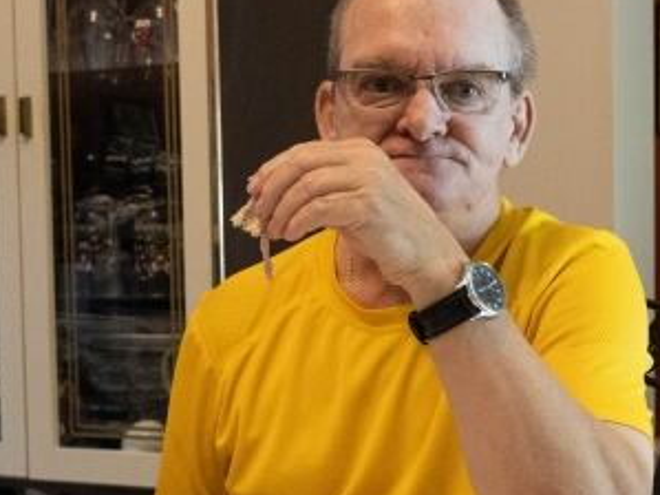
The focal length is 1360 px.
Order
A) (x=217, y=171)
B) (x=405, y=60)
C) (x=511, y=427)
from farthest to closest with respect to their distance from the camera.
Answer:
(x=217, y=171)
(x=405, y=60)
(x=511, y=427)

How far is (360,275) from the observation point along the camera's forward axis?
137cm

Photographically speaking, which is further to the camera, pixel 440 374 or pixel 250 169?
pixel 250 169

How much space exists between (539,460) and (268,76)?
5.51ft

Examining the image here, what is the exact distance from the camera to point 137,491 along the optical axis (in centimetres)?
275

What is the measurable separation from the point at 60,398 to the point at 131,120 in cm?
58

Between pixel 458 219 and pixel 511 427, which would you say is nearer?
pixel 511 427

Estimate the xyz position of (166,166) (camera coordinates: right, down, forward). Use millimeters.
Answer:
(-317, -157, 2773)

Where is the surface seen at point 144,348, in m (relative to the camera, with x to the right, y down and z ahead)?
(-0.37, 0.21, 2.86)

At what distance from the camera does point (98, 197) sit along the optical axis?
2865mm

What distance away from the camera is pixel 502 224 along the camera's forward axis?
138cm

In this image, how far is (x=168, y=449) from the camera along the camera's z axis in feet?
4.72

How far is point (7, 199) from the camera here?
289 centimetres

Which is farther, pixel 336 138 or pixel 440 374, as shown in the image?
pixel 336 138

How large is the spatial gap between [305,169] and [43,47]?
1884 millimetres

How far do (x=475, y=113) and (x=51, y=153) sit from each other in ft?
5.60

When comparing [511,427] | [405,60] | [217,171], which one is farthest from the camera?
[217,171]

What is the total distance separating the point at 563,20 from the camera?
7.69 feet

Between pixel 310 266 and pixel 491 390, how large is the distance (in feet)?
1.44

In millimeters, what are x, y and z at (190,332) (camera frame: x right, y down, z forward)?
(-142, 89, 1446)

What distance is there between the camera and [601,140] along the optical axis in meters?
2.29

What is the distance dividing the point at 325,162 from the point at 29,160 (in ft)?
6.24

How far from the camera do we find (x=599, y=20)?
2298 millimetres
